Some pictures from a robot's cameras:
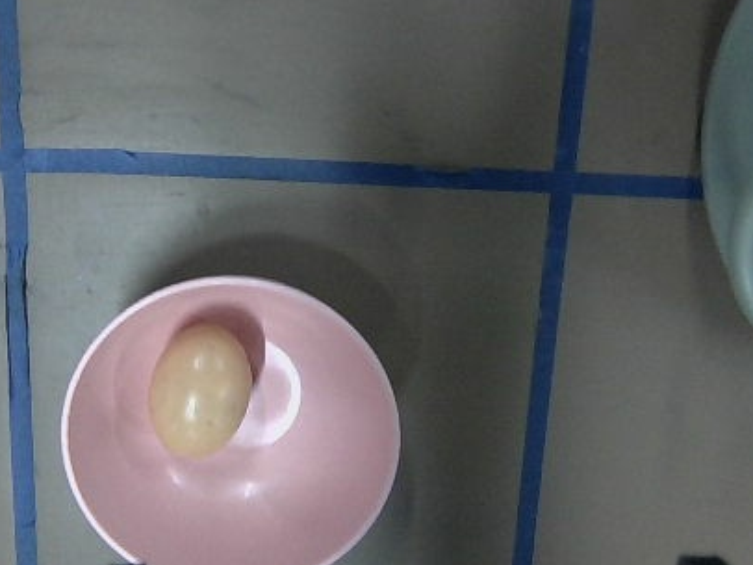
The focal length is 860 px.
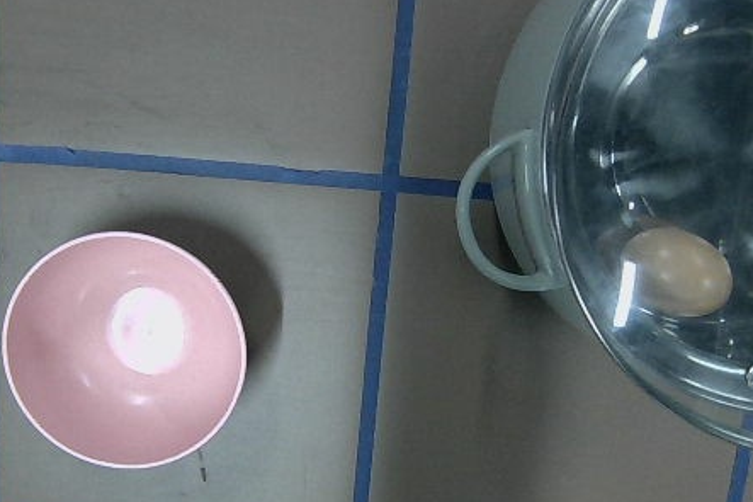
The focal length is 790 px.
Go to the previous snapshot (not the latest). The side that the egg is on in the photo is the left.
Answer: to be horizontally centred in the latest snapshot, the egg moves left.
